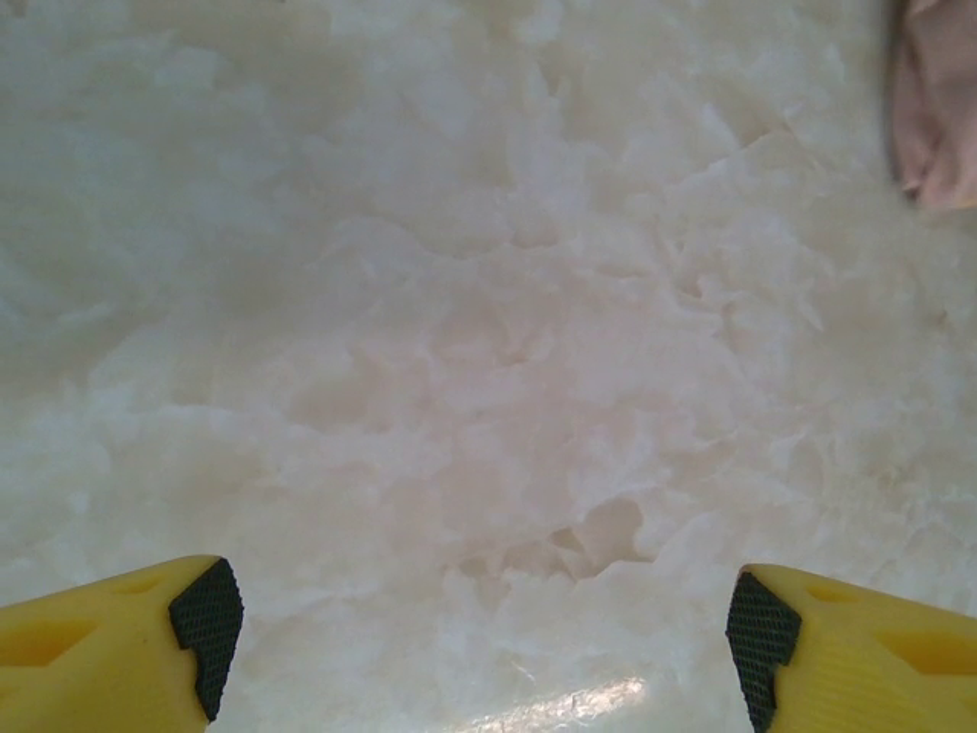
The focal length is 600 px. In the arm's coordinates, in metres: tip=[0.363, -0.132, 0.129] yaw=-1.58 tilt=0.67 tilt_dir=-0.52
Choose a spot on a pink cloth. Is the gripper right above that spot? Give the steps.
Pink cloth: at (935, 84)
Going straight down, the gripper lands at: (358, 510)
Error right in the picture ≈ 0.292 m
Error up in the picture ≈ 0.210 m
Picture right, in the arm's axes = (cos(yaw), sin(yaw)) = (cos(-1.58), sin(-1.58)) = (-0.009, -1.000)
Picture up, in the arm's axes = (-sin(yaw), cos(yaw)) = (1.000, -0.009)
Move = error right · picture right + error up · picture up = 0.292 · (-0.009, -1.000) + 0.210 · (1.000, -0.009) = (0.207, -0.294) m
New position = tip + move = (0.363, -0.132) + (0.207, -0.294) = (0.570, -0.426) m
Distance to move = √(0.207² + (-0.294)²) = 0.360 m
Lined up (within 0.02 m)? 0.360 ≥ 0.02, so no
